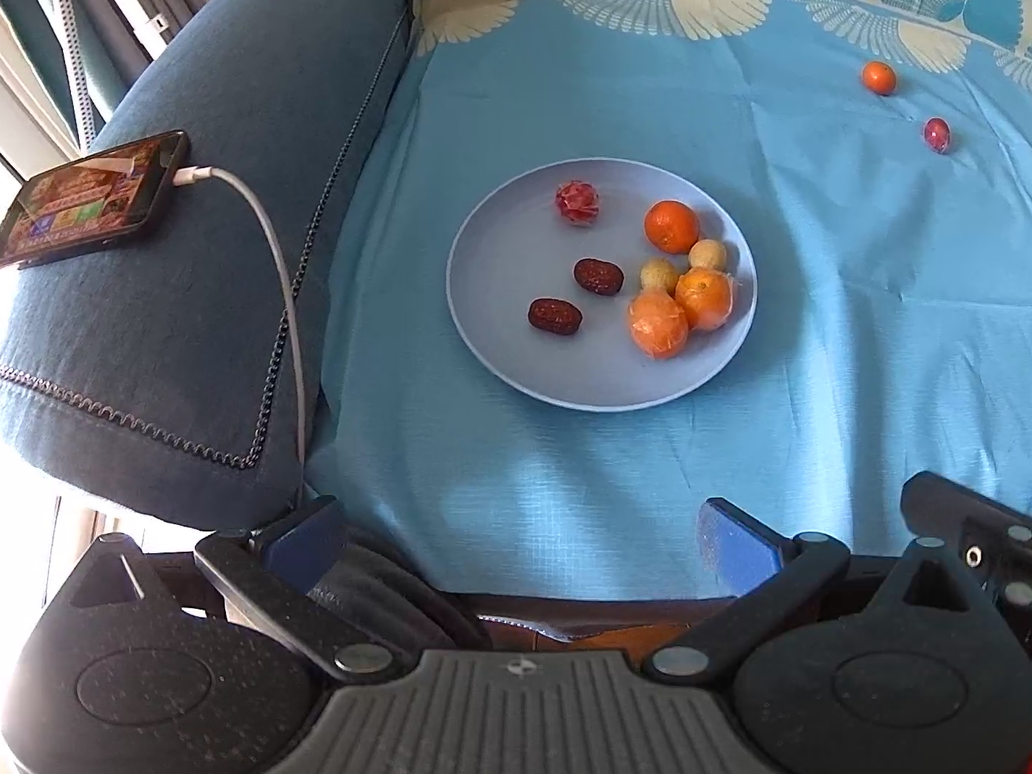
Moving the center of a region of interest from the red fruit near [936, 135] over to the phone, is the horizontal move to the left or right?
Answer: left
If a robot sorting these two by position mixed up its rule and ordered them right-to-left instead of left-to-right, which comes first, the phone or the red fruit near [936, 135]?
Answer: the red fruit
